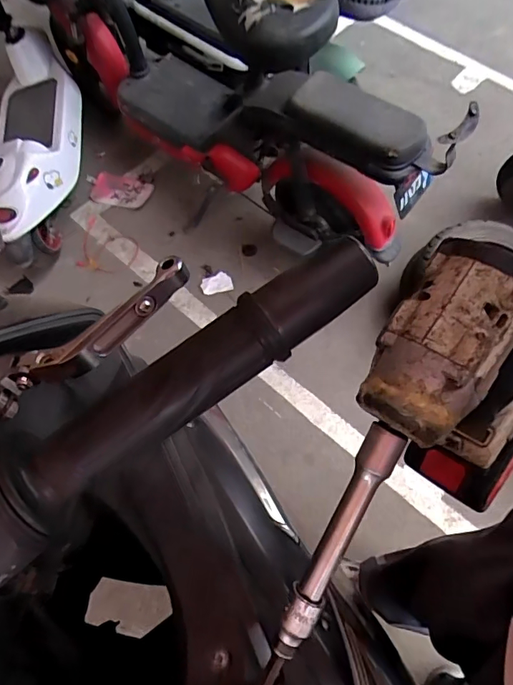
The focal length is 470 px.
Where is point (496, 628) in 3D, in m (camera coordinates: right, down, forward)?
(0.201, 0.239, 0.395)

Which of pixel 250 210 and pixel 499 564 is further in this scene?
pixel 250 210

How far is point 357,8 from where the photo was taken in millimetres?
975

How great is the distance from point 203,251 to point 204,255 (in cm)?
1.4

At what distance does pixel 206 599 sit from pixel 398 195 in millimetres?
877

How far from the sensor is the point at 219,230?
56.76 inches

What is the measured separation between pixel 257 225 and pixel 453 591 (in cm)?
115.6

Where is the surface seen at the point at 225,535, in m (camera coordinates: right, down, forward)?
(-0.026, 0.159, 0.388)

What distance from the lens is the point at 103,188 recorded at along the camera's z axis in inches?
54.98

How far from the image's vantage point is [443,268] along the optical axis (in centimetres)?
25.9

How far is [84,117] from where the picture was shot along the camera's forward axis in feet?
4.37

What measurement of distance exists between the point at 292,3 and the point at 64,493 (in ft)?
2.89

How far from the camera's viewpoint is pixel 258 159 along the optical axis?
1.25 metres

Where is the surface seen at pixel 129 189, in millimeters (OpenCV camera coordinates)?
(-382, -460, 1409)

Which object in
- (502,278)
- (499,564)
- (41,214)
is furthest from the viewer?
(41,214)

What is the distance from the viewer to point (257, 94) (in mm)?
998

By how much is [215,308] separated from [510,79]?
1.27m

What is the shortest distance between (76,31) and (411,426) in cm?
134.7

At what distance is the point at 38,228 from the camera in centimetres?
117.8

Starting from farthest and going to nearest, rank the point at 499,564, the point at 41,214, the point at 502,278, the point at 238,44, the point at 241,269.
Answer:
1. the point at 241,269
2. the point at 41,214
3. the point at 238,44
4. the point at 499,564
5. the point at 502,278

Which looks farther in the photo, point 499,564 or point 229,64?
point 229,64

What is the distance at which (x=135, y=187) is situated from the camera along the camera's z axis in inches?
55.44

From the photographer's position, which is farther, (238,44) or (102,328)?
(238,44)
